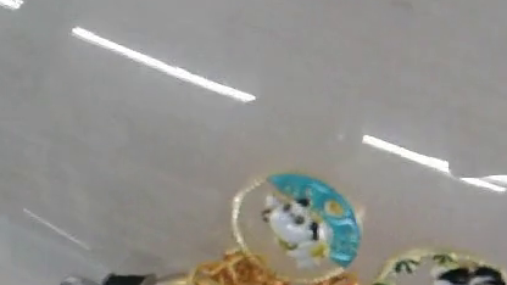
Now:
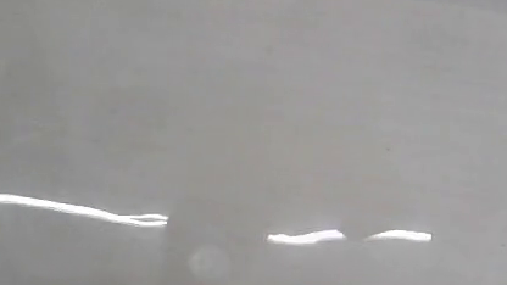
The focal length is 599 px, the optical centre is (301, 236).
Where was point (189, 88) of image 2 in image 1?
out of view
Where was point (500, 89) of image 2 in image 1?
out of view
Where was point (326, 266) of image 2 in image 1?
out of view
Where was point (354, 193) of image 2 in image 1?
out of view
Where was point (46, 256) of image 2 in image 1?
[264, 10]
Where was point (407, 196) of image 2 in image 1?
out of view
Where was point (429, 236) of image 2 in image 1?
out of view
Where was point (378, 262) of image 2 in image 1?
out of view
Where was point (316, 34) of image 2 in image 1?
out of view
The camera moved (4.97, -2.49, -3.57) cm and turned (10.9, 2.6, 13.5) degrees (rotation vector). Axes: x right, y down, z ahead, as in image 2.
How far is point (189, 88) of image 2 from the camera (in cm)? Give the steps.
Same point in image 1: out of view, so can't triangulate
Depth: about 15.9 cm
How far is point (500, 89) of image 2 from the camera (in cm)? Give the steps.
Same point in image 1: out of view, so can't triangulate
Depth: about 15.3 cm
